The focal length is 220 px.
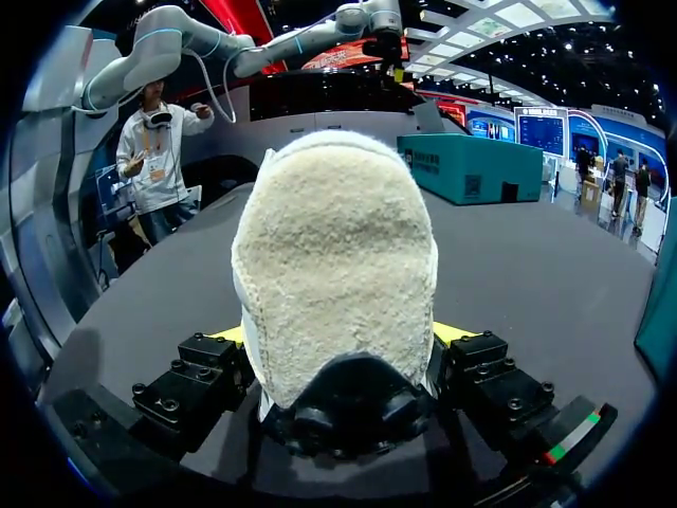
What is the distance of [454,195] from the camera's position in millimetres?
403

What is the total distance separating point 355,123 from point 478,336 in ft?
8.811

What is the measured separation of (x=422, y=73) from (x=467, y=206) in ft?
17.034

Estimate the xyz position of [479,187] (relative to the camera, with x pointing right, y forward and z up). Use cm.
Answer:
(27.4, 38.4, 11.3)

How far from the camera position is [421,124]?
84.5cm

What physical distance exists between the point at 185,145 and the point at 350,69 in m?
2.260

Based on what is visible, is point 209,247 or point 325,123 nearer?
point 209,247

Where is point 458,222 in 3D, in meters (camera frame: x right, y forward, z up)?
(0.182, 0.322, 0.033)

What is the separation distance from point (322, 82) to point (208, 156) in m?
1.608

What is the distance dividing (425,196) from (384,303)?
46.8 centimetres

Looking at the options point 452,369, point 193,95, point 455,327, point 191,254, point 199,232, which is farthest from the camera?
point 193,95

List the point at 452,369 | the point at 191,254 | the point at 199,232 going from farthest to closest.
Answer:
the point at 199,232 → the point at 191,254 → the point at 452,369

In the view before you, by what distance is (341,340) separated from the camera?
50 millimetres

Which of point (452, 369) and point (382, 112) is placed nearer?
point (452, 369)

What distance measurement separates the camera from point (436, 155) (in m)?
0.443

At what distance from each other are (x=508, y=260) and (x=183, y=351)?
0.290 metres

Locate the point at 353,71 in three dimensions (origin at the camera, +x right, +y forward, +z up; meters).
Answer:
(0.121, 2.120, 2.071)

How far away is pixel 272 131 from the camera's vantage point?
2.247 m

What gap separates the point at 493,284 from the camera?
17.6cm

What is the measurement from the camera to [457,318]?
148mm

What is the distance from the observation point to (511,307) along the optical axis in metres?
0.144

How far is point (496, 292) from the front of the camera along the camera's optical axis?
16.5 cm

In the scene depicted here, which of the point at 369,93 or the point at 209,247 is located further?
the point at 369,93
